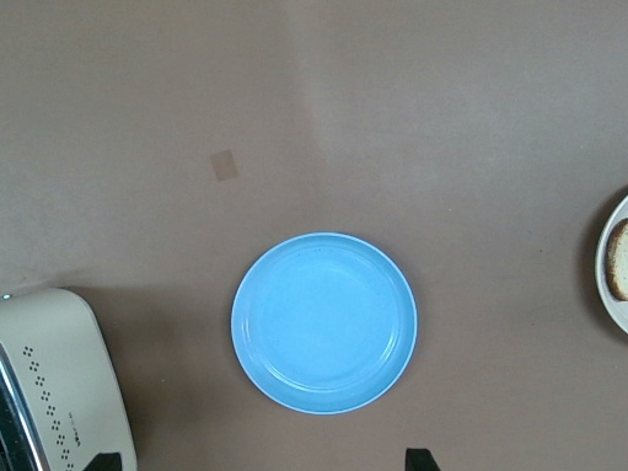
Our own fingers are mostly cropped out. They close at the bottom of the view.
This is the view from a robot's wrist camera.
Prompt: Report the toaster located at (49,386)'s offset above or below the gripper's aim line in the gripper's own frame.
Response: 4.8 cm down

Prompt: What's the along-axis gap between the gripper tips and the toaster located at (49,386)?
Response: 23.0 cm

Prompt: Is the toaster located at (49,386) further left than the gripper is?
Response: yes

